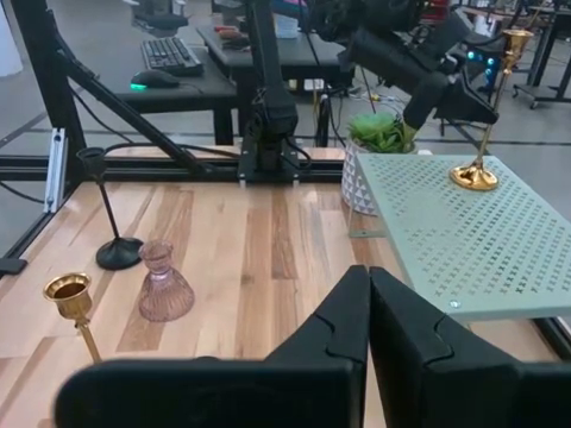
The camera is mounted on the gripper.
The lateral and vertical move bringing the gripper in line with the gold holder seen at (64, 290) is 9.0 in left and 4.4 in down.
Depth-wise, along the approach, the gold holder seen at (64, 290) lies in front of the fingers by 6.9 in.
